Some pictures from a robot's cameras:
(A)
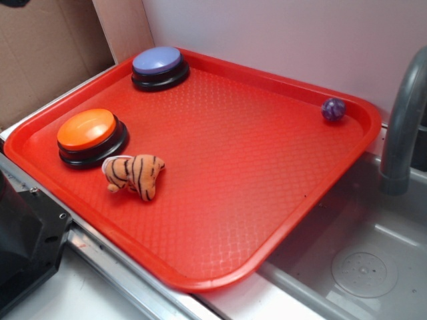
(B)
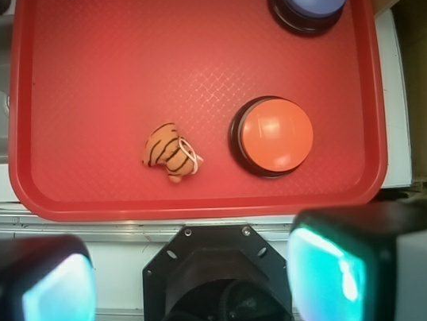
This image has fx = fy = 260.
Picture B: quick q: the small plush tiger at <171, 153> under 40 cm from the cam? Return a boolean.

true

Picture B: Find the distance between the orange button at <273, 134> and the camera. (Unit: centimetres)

About 26.1 cm from the camera.

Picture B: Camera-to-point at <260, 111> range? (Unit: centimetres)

Somewhere near 26.0 cm.

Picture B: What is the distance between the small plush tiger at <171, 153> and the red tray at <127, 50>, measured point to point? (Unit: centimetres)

Straight line: 13.0 cm.

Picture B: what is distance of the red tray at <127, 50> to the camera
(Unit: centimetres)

Estimated at 27.9 cm.

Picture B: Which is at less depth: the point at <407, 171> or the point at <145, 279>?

The closer one is the point at <145, 279>.

